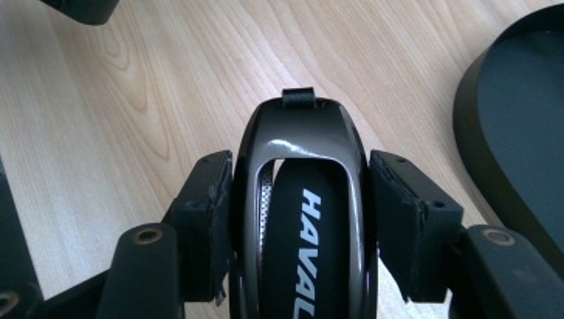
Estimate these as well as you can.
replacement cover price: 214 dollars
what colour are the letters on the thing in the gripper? white or silvery
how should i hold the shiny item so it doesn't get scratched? grip its sides gently with soft pads
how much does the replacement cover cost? the replacement cover costs 214 dollars.
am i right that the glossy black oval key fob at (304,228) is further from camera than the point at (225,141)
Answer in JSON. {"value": false}
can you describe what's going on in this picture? a black two-fingered gripper is holding a glossy dark rounded item with lettering on it, above a light wood-grain surface. a dark tray-like thing with a curved rim sits at the right, and bits of other dark objects show at the left side.
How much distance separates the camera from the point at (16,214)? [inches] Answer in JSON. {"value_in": 8.6}
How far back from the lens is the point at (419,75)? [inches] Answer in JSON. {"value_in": 9.3}
